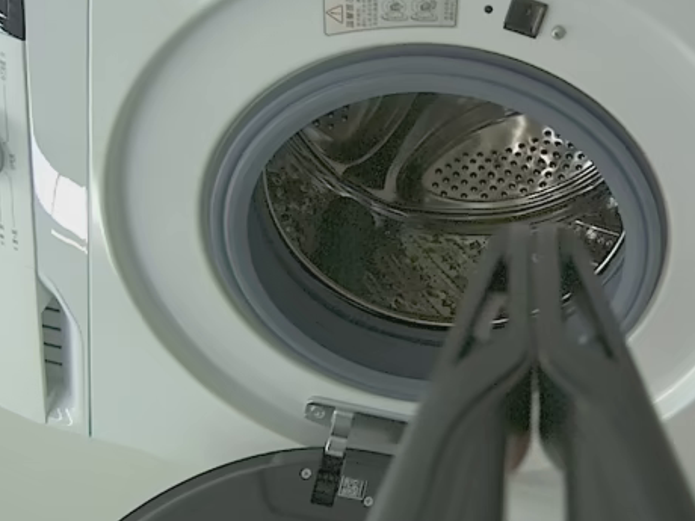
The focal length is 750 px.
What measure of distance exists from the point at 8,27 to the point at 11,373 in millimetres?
344

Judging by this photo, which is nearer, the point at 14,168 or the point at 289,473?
the point at 14,168

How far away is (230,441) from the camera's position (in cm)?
72.4

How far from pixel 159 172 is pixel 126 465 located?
40.88 inches

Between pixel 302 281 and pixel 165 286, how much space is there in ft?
0.357

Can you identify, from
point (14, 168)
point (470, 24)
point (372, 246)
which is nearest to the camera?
point (470, 24)

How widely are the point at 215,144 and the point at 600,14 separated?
26.7 cm

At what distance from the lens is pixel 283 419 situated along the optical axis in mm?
710

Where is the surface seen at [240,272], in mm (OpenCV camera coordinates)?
(-79, 8, 607)

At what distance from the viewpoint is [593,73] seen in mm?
439

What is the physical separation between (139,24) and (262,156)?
0.357ft

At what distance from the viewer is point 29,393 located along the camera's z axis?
2.412 feet

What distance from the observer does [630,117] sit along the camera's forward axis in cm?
45.4

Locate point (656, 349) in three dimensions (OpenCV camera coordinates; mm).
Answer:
(246, 74, 578)

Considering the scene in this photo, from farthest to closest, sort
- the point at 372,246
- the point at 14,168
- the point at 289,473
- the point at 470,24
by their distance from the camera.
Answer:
the point at 372,246 > the point at 289,473 > the point at 14,168 > the point at 470,24

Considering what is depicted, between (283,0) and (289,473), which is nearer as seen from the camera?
(283,0)

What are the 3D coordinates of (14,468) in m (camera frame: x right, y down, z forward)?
(-0.569, 0.361, 1.488)

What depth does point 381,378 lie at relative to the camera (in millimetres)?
666

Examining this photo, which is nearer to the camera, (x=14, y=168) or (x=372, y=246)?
(x=14, y=168)

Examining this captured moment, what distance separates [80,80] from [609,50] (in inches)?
12.76

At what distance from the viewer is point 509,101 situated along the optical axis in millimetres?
464

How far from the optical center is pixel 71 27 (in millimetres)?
475

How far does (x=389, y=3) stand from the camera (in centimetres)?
43.7
